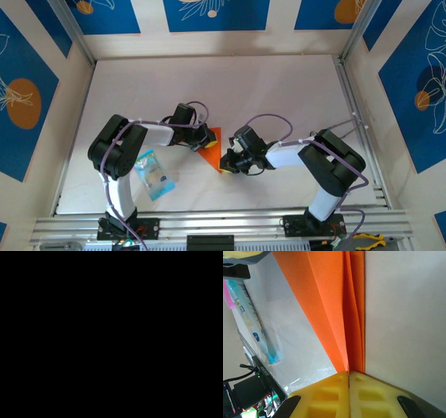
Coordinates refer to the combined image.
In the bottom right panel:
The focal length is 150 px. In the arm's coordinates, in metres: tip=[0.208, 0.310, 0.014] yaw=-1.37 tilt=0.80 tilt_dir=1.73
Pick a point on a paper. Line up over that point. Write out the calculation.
Paper: pixel (329, 297)
Where the gripper would land: (353, 375)
Offset right in the picture ≈ -0.015 m
Offset up in the picture ≈ 0.049 m
Picture right, in the arm's axes = (cos(yaw), sin(yaw)) = (cos(-1.37), sin(-1.37)) = (0.199, -0.980)
Picture up, in the arm's axes = (-sin(yaw), cos(yaw)) = (0.980, 0.199)
Move = offset right × picture right + offset up × picture up = -0.015 × (0.199, -0.980) + 0.049 × (0.980, 0.199) = (0.045, 0.024) m
Target = tip + move = (0.208, 0.310) + (0.045, 0.024) = (0.253, 0.334) m
Distance to move = √(0.045² + 0.024²) = 0.051 m
Lined up to begin with (within 0.02 m)? 0.051 ≥ 0.02, so no
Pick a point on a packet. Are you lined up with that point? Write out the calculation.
Packet: pixel (250, 320)
Where the gripper would land: (353, 375)
Offset right in the picture ≈ -0.203 m
Offset up in the picture ≈ -0.022 m, ignoring height (the point only appears above the landing spot because of the viewpoint)
Picture right, in the arm's axes = (cos(yaw), sin(yaw)) = (cos(-1.37), sin(-1.37)) = (0.199, -0.980)
Picture up, in the arm's axes = (-sin(yaw), cos(yaw)) = (0.980, 0.199)
Move = offset right × picture right + offset up × picture up = -0.203 × (0.199, -0.980) + (-0.022) × (0.980, 0.199) = (-0.062, 0.195) m
Target = tip + move = (0.208, 0.310) + (-0.062, 0.195) = (0.146, 0.505) m
Distance to move = √((-0.062)² + 0.195²) = 0.205 m
Lined up (within 0.02 m)? 0.205 ≥ 0.02, so no
